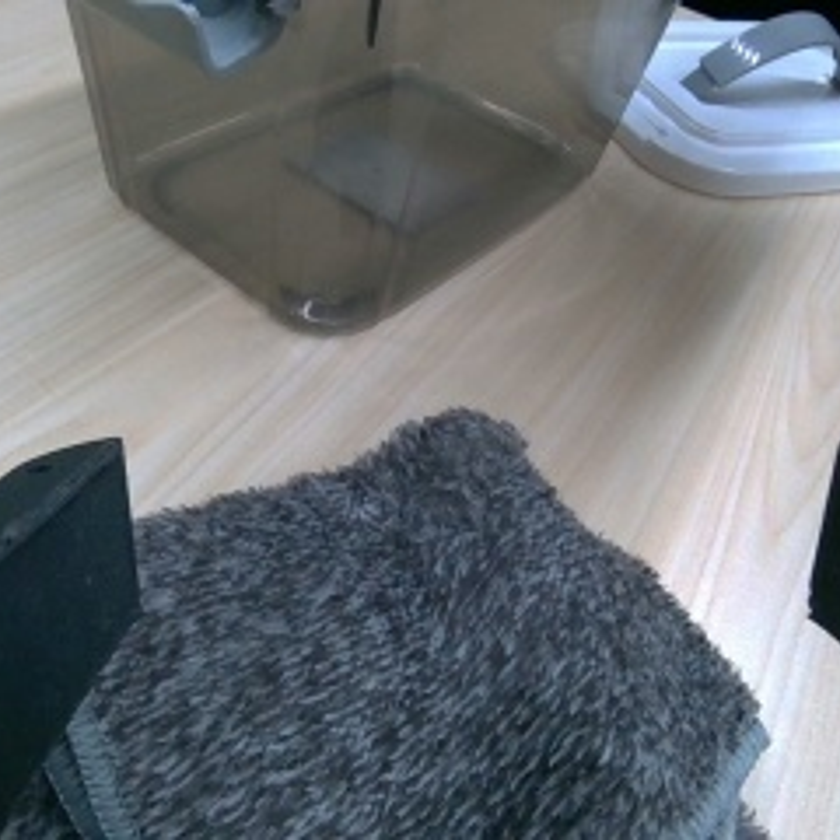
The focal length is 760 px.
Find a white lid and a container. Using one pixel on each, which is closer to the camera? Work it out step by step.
White lid: at (799, 120), depth ≈ 40.5 cm
Container: at (365, 159), depth ≈ 20.7 cm
Depths: 20.7 < 40.5
Closer to the camera: container
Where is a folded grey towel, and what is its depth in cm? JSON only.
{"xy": [400, 645], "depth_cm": 15.5}
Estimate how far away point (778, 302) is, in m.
0.319
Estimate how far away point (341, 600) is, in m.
0.161
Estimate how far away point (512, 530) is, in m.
0.163
